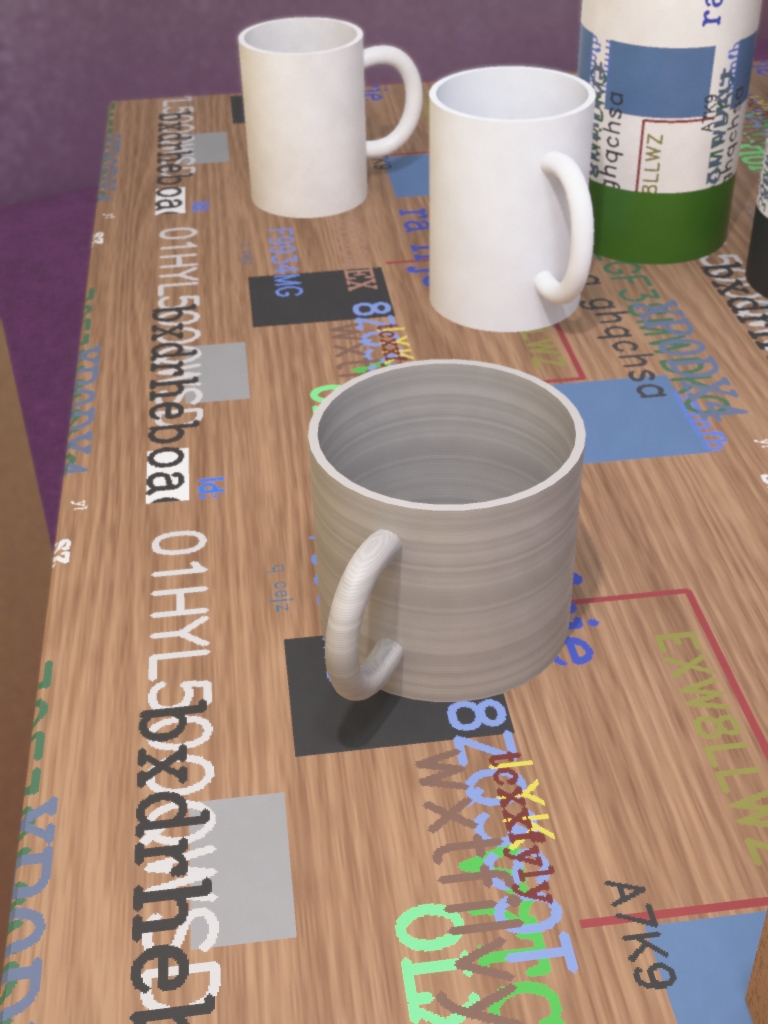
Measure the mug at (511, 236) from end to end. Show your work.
Actual span: about 12.9 cm
Edge pixels: (511, 331), (513, 66)
Apparent span = sqrt((513 - 511)^2 + (331 - 66)^2) = 265 px
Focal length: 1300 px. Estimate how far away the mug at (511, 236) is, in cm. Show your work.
Distance = focal length * actual span / apparent span = 1300 * 12.9 / 265 = 63.3 cm
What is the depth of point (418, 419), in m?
0.465
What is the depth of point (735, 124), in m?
0.659
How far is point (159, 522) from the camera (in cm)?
51.4
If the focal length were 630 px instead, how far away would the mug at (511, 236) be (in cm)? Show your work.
Distance = focal length * actual span / apparent span = 630 * 12.9 / 265 = 30.7 cm
